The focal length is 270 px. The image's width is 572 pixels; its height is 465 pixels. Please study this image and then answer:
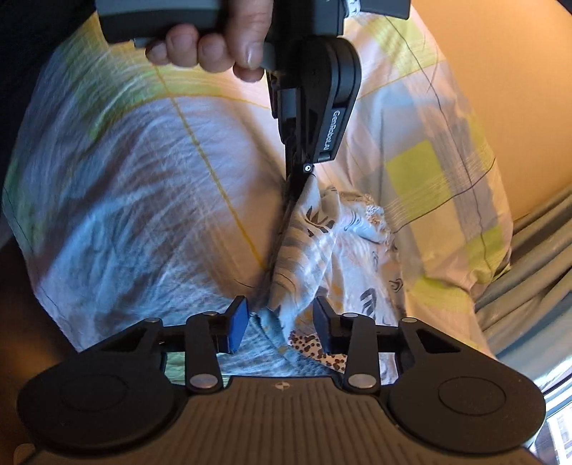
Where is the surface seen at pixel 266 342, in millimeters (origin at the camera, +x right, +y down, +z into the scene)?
(-12, 66, 171)

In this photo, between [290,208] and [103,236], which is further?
[290,208]

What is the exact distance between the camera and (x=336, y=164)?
604 mm

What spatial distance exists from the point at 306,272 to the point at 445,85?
68.4cm

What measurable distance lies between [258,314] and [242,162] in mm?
113

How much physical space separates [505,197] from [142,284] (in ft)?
3.105

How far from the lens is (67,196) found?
0.538 ft

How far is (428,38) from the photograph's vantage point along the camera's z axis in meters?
0.473

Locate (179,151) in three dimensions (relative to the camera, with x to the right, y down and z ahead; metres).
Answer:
(-0.069, -0.062, 0.159)

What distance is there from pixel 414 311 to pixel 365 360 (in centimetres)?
61.3

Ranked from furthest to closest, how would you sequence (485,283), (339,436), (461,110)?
1. (485,283)
2. (461,110)
3. (339,436)

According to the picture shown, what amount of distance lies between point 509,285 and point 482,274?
0.115 meters

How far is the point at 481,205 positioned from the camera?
2.001 ft

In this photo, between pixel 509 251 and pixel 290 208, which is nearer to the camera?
pixel 290 208

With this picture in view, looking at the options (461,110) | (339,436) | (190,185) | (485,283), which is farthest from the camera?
(485,283)

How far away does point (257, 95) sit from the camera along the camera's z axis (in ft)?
0.946

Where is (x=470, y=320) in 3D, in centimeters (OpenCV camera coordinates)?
(46.5, 18.9, 53.0)

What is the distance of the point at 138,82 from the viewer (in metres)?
0.146

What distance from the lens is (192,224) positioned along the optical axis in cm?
16.0

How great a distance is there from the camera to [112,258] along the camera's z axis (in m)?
0.169

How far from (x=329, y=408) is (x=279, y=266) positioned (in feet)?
0.403

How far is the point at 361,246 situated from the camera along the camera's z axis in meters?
0.332

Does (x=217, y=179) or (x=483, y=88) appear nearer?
(x=217, y=179)
